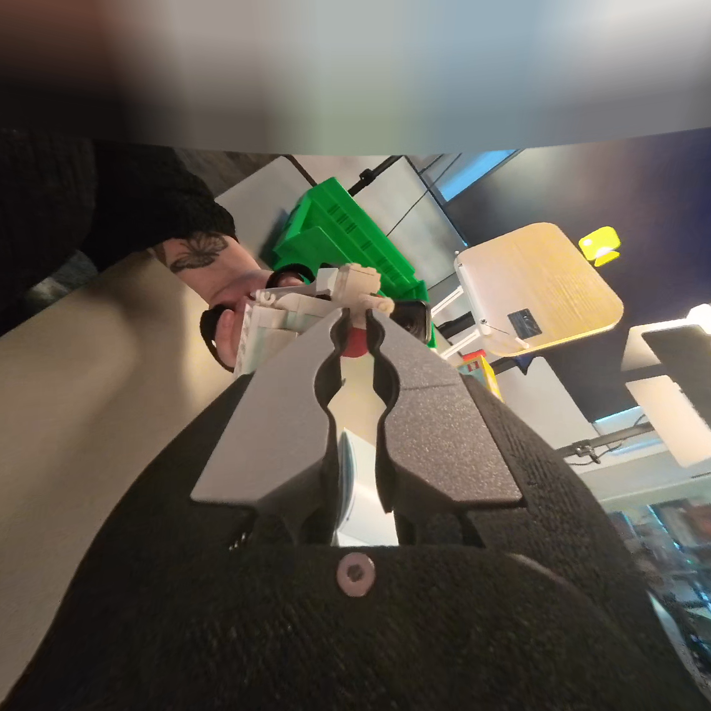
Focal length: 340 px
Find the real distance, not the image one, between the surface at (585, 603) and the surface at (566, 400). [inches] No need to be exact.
185in
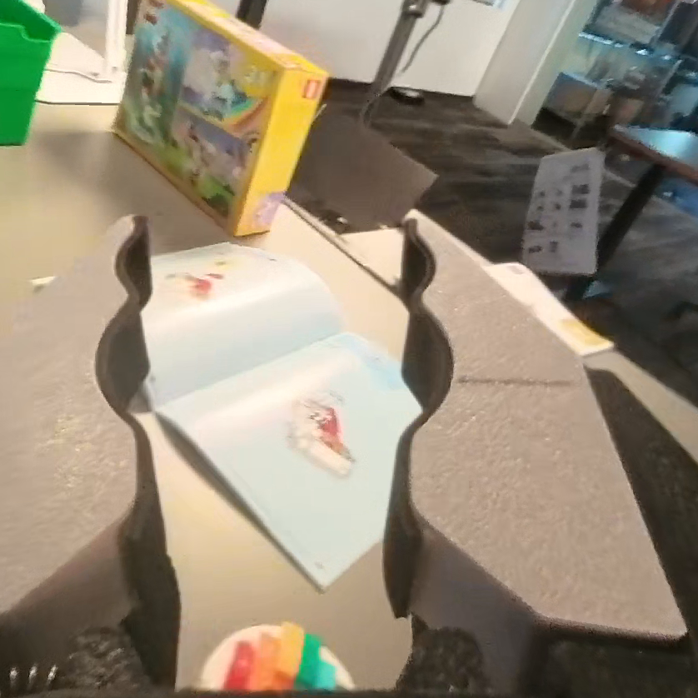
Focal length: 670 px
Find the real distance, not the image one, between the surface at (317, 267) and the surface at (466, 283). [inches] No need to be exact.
18in
